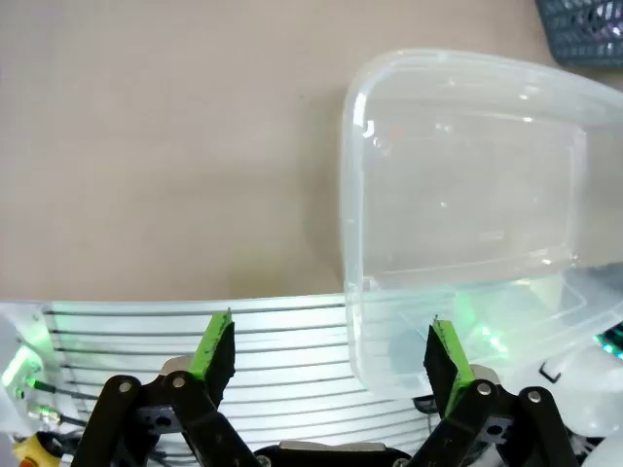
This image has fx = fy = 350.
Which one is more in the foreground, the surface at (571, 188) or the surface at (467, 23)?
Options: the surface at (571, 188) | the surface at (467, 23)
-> the surface at (467, 23)
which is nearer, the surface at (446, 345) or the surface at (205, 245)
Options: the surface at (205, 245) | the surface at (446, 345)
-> the surface at (446, 345)
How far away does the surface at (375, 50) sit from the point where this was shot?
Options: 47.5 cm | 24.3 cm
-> 24.3 cm
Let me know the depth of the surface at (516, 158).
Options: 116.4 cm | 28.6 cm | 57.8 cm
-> 28.6 cm
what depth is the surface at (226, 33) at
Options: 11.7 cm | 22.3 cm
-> 22.3 cm
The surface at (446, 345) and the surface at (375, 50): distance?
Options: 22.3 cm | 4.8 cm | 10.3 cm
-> 22.3 cm
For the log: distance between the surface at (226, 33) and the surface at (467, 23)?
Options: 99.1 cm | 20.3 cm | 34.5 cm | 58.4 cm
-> 20.3 cm
